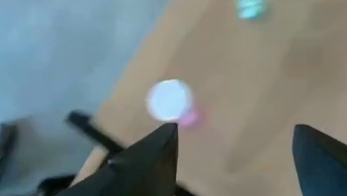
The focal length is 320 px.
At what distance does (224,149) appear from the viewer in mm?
255

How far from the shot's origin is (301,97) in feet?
0.81

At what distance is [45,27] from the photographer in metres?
1.55

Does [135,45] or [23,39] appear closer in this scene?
[135,45]

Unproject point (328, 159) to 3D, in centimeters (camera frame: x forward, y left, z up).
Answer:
(7.8, -3.9, -1.6)

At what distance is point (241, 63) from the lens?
26.5cm

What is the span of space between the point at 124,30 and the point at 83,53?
0.21 meters

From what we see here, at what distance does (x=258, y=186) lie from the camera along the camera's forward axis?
0.24m

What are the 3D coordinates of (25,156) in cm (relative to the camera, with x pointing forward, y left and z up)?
(145.8, 62.6, -24.9)

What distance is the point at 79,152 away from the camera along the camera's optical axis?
1395 mm

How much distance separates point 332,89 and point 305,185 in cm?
17.7

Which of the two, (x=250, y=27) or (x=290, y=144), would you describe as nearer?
(x=290, y=144)

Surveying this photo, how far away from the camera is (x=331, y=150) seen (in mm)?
80

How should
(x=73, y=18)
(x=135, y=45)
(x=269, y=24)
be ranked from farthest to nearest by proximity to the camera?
(x=73, y=18) → (x=135, y=45) → (x=269, y=24)

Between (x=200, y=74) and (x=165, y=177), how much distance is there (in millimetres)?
193

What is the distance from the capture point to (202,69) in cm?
27.3

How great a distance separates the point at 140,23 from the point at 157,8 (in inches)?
3.88

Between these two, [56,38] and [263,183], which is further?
[56,38]

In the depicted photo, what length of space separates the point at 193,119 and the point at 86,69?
1259 mm

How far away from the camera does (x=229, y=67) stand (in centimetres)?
26.7

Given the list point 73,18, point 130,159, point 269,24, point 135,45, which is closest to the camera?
point 130,159

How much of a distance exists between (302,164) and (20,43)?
1.67m

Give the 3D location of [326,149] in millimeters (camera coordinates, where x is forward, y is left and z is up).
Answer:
(81, -40, -14)
